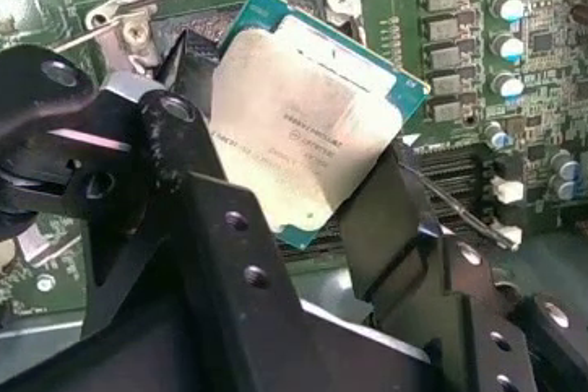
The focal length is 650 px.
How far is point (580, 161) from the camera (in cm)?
25.4
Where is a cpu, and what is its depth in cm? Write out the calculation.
Pixel: (306, 129)
Opposite edges: (214, 76), (369, 172)
Apparent size = √((369 - 214)² + (172 - 76)²) = 182 px
Physical size ≈ 4.3 cm
Distance from the camera = focal length · physical size / apparent size = 650 · 4.3 / 182 = 15.4 cm
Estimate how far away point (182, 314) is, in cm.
8.0
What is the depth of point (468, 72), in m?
0.234
